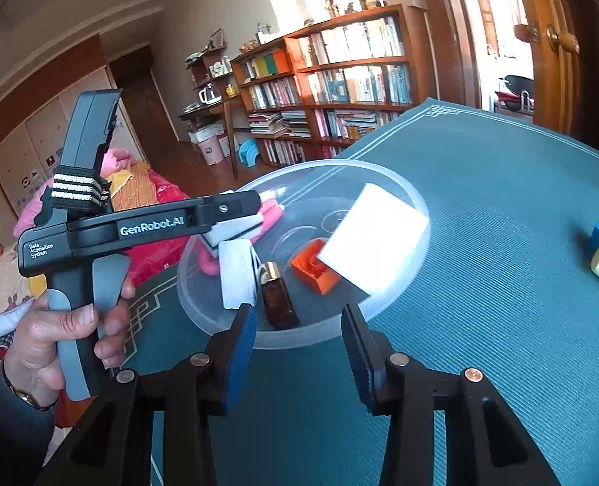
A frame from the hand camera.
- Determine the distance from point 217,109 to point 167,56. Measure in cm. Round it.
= 255
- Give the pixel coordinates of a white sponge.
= 374,240
